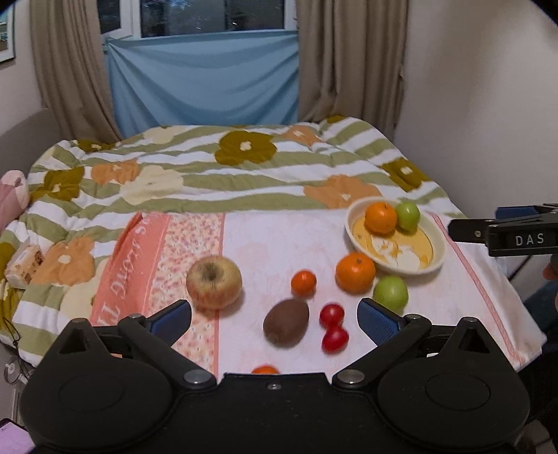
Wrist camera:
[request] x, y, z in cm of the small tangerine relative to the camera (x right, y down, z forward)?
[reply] 3.9, 5.3, 34.7
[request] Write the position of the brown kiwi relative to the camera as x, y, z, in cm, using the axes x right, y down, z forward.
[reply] 1.4, 9.3, 29.7
